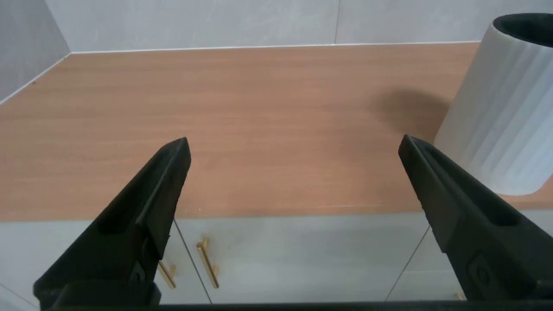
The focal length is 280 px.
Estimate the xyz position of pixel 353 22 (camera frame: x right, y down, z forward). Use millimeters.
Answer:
(218, -374, 777)

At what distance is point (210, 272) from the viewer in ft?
1.582

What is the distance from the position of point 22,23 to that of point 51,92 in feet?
0.633

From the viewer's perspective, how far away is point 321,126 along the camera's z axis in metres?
0.513

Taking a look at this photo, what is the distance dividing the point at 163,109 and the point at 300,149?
0.980 feet

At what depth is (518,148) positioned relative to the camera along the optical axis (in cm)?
33.5

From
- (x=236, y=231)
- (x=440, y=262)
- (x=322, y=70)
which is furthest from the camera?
(x=322, y=70)

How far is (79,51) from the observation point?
0.803 meters

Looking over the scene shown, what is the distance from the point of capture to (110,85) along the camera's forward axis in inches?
25.57

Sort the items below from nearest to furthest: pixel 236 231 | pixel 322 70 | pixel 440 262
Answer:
pixel 236 231
pixel 440 262
pixel 322 70

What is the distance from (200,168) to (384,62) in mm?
556

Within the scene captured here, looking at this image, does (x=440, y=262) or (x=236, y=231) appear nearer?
(x=236, y=231)

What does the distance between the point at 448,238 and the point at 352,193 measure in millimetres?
304

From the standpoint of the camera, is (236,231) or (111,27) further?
(111,27)

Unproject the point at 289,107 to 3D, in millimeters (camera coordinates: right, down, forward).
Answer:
(29, -100, 566)

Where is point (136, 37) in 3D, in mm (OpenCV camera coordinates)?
(-392, -336, 781)

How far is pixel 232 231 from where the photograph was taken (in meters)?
0.401

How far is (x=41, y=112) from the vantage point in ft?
1.871

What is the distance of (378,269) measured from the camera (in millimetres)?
530

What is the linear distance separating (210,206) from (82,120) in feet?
1.186

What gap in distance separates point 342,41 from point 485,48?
526 mm

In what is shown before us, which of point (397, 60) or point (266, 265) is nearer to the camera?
point (266, 265)

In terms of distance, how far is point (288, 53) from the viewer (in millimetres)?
775
